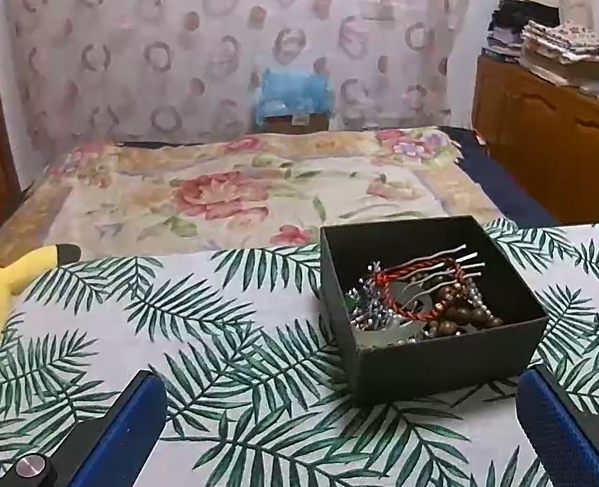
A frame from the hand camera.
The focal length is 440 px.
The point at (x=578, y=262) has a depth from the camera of 37.5 cm.
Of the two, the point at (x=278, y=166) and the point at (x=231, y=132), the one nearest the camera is the point at (x=278, y=166).
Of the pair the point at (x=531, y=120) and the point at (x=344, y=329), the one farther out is the point at (x=531, y=120).
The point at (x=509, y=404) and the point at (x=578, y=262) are 20.7 cm apart.
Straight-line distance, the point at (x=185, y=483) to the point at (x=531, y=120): 196.2 cm.
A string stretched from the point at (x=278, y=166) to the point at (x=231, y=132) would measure 93.6 cm.
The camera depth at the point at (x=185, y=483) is 21.8 cm.
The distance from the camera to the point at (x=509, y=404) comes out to 25.2 cm.
